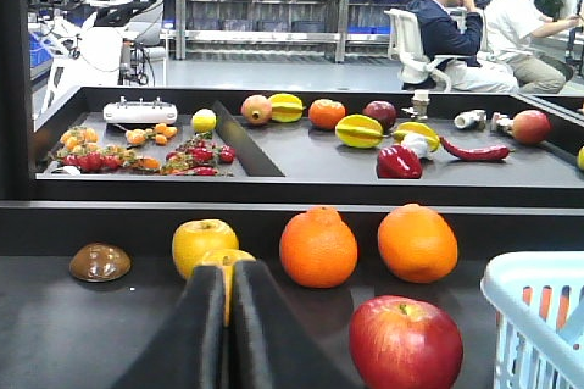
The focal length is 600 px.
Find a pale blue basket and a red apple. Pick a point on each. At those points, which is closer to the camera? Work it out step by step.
Pale blue basket: pixel (554, 367), depth: about 38.2 cm
Red apple: pixel (404, 349), depth: about 51.4 cm
Compare the depths: 38.2 < 51.4
Answer: pale blue basket
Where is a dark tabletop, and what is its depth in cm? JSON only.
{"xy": [0, 362], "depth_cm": 58.0}
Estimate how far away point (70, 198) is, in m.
0.905
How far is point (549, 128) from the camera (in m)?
1.375
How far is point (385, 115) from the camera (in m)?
1.469
